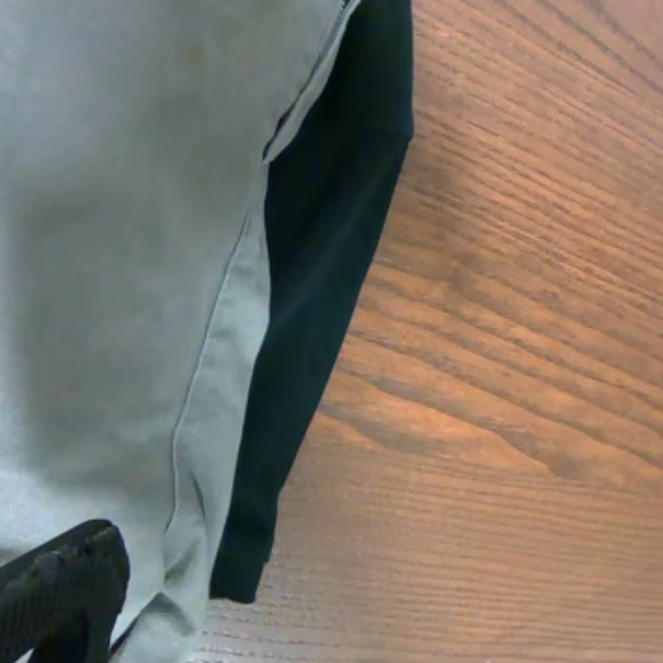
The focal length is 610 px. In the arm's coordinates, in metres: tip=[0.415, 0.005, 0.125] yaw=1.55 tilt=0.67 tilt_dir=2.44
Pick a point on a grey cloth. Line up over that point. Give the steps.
Grey cloth: at (47, 142)
Spot straight below the gripper: (250, 450)
Gap right in the picture ≈ -0.061 m
Gap up in the picture ≈ 0.091 m
Picture right, in the arm's axes = (cos(yaw), sin(yaw)) = (cos(1.55), sin(1.55)) = (0.021, 1.000)
Picture up, in the arm's axes = (-sin(yaw), cos(yaw)) = (-1.000, 0.021)
Move = gap right × picture right + gap up × picture up = -0.061 × (0.021, 1.000) + 0.091 × (-1.000, 0.021) = (-0.092, -0.059) m
New position = tip + move = (0.415, 0.005) + (-0.092, -0.059) = (0.323, -0.054) m
Length of the move = √((-0.092)² + (-0.059)²) = 0.109 m
Lined up already (within 0.02 m)? 0.109 ≥ 0.02, so no
